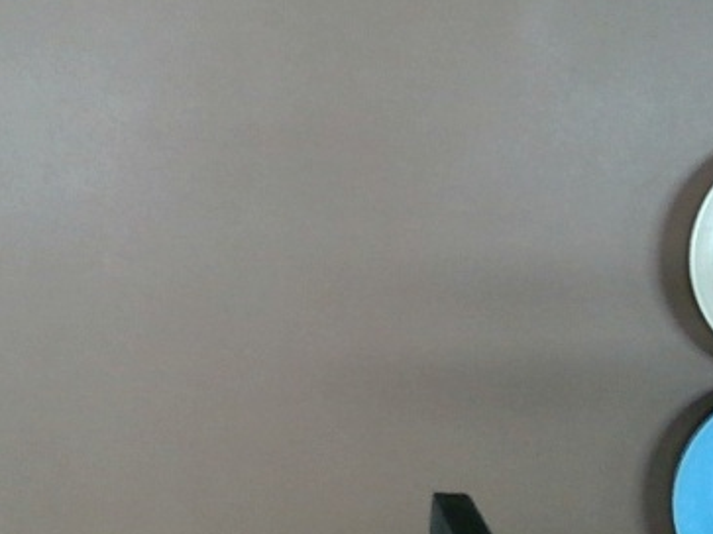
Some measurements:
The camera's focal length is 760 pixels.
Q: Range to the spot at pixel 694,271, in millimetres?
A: 655 mm.
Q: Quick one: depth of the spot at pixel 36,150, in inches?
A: 22.8 in.
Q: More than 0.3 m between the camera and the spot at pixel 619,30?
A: Yep.
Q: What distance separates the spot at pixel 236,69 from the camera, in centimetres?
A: 59.9 cm.
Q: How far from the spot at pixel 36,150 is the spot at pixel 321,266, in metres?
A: 0.247 m.
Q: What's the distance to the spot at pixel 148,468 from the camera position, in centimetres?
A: 61.2 cm.
